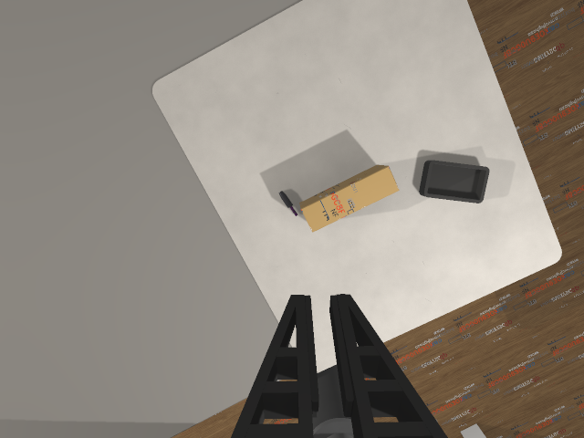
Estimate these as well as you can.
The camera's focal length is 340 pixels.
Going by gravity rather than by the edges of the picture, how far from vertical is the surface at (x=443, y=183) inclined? 90 deg
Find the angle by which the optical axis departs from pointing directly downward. 10 deg
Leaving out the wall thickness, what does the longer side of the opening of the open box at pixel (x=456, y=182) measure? 6.5 centimeters
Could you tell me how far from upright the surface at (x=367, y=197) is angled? 90 deg
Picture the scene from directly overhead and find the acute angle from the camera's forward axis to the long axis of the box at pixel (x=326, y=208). 66 deg
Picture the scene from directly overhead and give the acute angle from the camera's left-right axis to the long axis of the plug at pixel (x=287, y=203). 55 deg
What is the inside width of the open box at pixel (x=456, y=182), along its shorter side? 3.6 centimeters
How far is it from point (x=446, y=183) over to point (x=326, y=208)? 16.2 centimeters
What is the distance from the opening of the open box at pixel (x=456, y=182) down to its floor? 1.3 centimeters
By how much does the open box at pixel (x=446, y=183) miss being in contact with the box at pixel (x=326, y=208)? 4.1 centimeters
